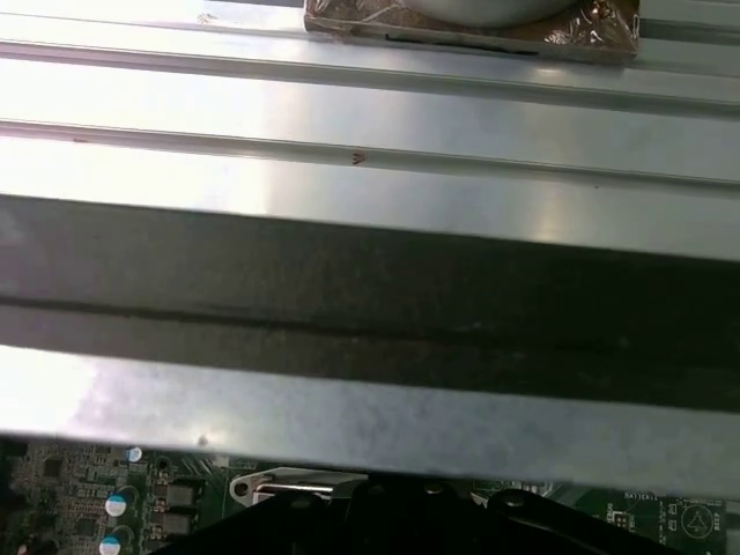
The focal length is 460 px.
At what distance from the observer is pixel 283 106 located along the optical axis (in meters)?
0.218

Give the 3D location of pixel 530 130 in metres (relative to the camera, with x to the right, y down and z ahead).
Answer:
(0.078, -0.073, 0.219)

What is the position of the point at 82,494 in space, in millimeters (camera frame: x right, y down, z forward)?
(-111, 82, 176)

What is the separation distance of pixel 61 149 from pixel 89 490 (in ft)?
0.503

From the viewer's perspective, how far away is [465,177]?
0.217 meters

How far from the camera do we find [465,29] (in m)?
0.214

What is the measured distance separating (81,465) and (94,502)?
15mm

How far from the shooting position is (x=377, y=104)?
219mm

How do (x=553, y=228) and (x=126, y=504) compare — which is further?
(x=553, y=228)

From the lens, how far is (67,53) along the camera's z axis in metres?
0.220

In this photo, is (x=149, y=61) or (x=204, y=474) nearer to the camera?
(x=204, y=474)

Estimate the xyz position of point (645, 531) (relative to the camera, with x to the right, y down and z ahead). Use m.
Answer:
(0.109, 0.097, 0.178)

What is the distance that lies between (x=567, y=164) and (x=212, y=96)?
172 mm

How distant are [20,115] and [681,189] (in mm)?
317

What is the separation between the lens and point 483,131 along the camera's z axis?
21.8 centimetres

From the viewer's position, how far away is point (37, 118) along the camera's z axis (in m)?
0.215

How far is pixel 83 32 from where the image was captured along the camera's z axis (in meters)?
0.220

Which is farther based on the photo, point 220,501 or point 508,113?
point 508,113

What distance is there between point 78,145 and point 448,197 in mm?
177

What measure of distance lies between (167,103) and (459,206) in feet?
0.484

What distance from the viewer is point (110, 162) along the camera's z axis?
0.215m
